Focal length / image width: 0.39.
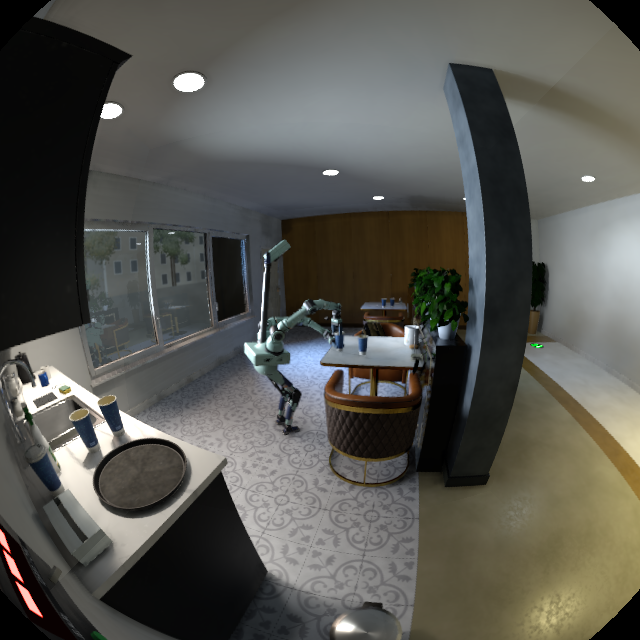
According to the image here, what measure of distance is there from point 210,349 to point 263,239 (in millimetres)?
2799

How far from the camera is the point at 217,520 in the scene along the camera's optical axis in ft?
1.959

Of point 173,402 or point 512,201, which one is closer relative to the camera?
point 512,201

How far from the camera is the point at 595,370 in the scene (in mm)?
2273

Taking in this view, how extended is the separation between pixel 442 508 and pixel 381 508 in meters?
0.411

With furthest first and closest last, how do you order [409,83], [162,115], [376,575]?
[162,115]
[409,83]
[376,575]

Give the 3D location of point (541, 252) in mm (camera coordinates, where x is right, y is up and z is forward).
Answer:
(5430, 1655, 4334)

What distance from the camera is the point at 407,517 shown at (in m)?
1.172

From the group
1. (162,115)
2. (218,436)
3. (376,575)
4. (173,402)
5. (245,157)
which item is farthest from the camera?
(173,402)

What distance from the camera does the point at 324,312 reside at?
20.652 ft

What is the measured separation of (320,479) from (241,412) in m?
1.293

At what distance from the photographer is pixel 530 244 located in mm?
955

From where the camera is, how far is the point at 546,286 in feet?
13.948

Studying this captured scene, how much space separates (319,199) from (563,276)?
5428 millimetres

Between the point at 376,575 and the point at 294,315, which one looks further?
the point at 294,315

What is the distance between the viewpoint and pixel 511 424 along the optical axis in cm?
184.2

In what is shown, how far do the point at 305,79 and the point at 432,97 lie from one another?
0.935m

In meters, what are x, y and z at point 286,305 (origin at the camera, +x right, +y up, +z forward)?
(-0.876, 0.379, 6.545)

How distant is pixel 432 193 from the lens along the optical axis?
3.748 metres

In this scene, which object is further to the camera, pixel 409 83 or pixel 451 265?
pixel 451 265

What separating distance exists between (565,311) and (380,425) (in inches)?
210.75

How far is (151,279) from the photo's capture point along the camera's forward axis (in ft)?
8.733

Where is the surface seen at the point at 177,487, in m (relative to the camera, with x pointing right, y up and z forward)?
(-0.404, -0.474, 0.523)
